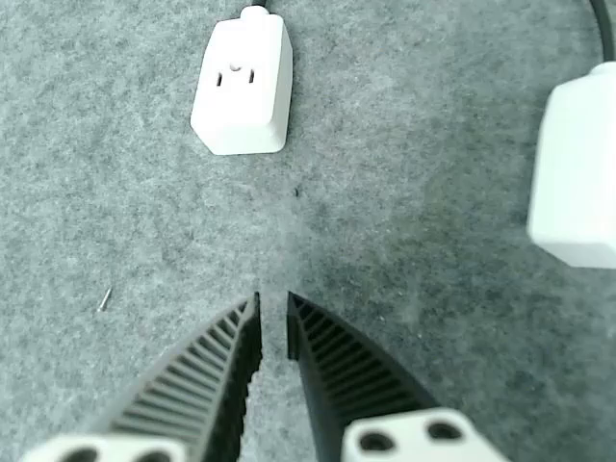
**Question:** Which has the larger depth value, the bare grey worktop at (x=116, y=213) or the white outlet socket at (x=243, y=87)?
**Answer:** bare grey worktop

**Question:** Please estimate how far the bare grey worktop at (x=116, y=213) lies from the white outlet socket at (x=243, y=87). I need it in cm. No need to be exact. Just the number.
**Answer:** 7

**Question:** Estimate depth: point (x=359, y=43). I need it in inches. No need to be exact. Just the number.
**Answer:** 7

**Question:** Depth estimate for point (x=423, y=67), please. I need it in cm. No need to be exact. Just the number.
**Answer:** 16

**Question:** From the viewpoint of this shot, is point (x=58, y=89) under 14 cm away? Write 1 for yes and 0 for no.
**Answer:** 0

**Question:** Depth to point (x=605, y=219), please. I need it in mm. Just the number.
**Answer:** 114

